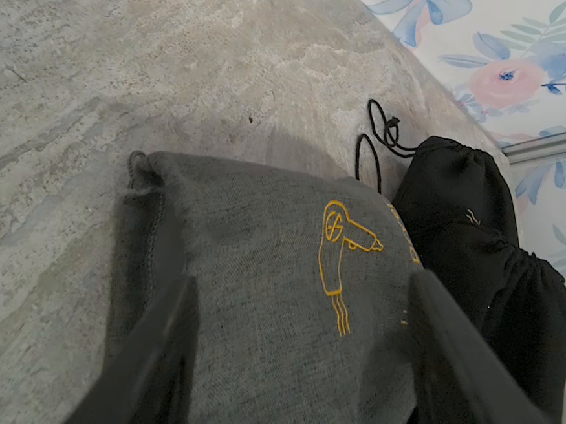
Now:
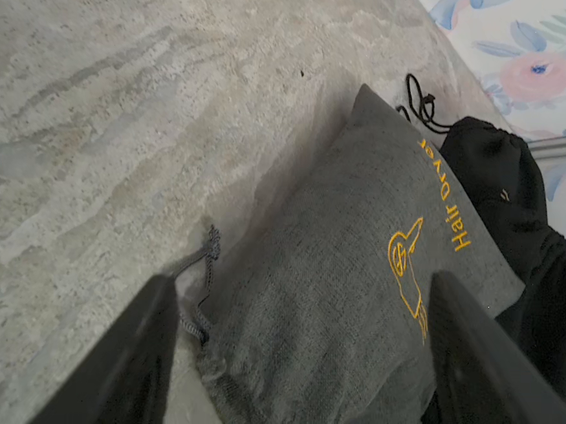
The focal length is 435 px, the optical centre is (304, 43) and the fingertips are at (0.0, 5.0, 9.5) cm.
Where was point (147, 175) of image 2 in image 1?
[77, 256]
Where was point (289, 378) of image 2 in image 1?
out of view
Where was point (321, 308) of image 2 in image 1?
[259, 372]
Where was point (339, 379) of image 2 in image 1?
out of view
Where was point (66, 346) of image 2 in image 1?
out of view
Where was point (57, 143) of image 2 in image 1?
out of view
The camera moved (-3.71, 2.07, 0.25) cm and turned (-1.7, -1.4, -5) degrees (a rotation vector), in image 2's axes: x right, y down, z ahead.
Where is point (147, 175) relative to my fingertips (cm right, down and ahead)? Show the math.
In image 1: (77, 256)
Lens distortion: small
With the camera's turn undone = (77, 256) rotated by (1.7, 1.4, 5) degrees = (77, 218)
Parallax in x = 77 - 147 = -70 px
Pixels from centre = 77 - 304 = -227 px
Depth = (focal length · move right - pixels from centre · move ahead) / parallax = (435 · (-3.71) - (-227) · 0.25) / (-70) = (-1613.85 - (-56.75)) / (-70) = -1557.1 / (-70) = 22.2 cm
Right of the camera ≈ -8.0 cm
Down from the camera ≈ 6.3 cm
From the fingertips = (right, down, depth) - fingertips = (-8.0, 6.3, 22.2) - (0.0, 5.0, 9.5) = (-8.0, 1.3, 12.7) cm
If I closed now, would that point be between the fingertips? no
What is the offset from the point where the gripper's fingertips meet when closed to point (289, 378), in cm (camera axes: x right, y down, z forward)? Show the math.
In image 1: out of view, so can't triangulate
Estimated depth ≈ 20.7 cm
Right of the camera ≈ -0.7 cm
Down from the camera ≈ 14.9 cm
From the fingertips = (right, down, depth) - fingertips = (-0.7, 14.9, 20.7) - (0.0, 5.0, 9.5) = (-0.7, 9.9, 11.2) cm
If I closed now, would that point be between the fingertips? no
